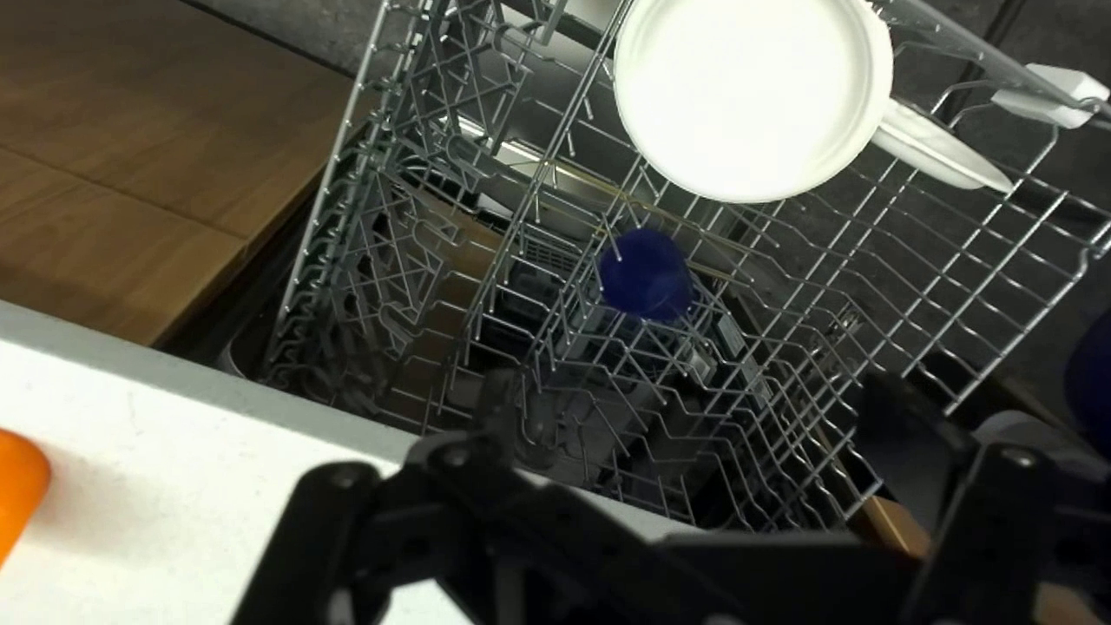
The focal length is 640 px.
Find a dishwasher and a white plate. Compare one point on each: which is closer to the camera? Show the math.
Dishwasher: at (889, 272), depth ≈ 61.3 cm
White plate: at (753, 76), depth ≈ 42.9 cm
Comparison: 42.9 < 61.3
Closer: white plate
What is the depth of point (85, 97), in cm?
57.8
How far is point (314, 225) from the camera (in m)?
0.424
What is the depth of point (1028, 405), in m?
1.326
